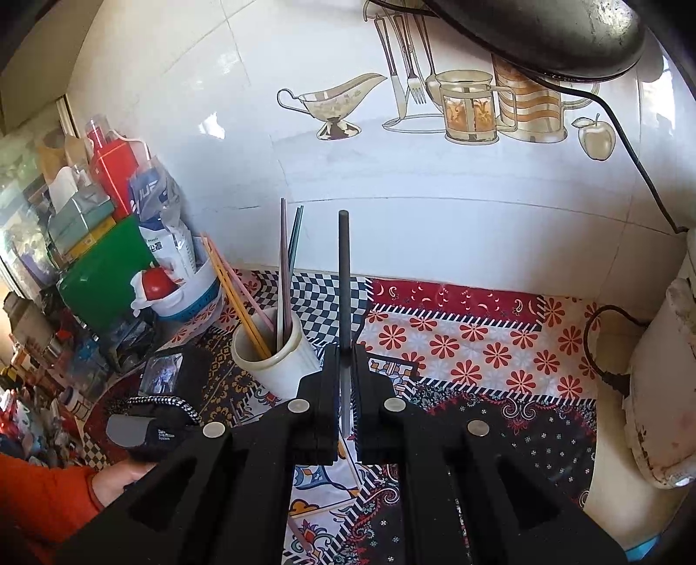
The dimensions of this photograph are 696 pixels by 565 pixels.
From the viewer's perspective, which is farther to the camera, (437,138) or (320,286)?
(320,286)

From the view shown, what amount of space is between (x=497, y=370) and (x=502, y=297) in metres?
0.096

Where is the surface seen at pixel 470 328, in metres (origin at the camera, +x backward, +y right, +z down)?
(-0.334, 0.179, 0.056)

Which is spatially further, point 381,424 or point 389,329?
point 389,329

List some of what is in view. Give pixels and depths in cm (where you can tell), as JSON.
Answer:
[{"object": "dark grey chopstick", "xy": [344, 278]}, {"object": "orange sleeve", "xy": [39, 500]}, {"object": "black cable", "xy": [609, 374]}, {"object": "white appliance", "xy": [666, 391]}, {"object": "tiled wall", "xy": [392, 174], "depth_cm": 28.0}, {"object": "green box", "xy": [105, 278]}]

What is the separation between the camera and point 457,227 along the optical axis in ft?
0.947

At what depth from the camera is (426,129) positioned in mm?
226

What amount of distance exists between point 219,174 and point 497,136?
15.91 inches

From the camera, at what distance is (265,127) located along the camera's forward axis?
0.975ft

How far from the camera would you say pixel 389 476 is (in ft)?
0.750

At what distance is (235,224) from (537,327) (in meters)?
0.517

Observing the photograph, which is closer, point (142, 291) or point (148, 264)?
point (142, 291)

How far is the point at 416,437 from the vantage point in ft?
0.209

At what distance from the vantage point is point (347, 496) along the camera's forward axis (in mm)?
221

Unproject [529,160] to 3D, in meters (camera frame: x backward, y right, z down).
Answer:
(-0.194, 0.187, -0.125)

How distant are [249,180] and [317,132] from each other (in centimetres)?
14.8

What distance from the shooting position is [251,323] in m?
0.326

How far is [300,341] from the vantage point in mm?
294
